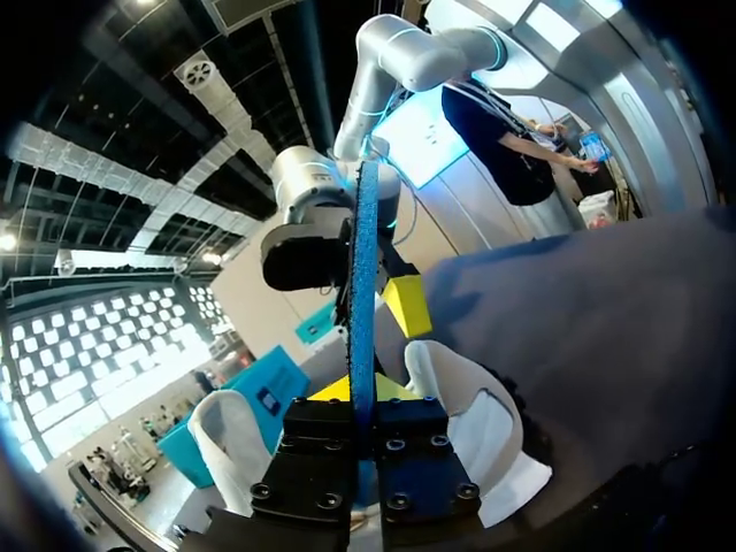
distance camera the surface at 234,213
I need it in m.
Roughly 5.91 meters.
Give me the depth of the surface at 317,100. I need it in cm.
Around 416 centimeters.
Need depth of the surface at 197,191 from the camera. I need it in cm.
Roughly 440 centimeters.
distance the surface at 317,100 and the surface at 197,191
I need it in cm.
My estimate is 344 centimeters.
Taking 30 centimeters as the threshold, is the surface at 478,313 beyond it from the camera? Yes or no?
Yes
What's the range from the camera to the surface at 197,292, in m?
Estimated at 6.36 meters.
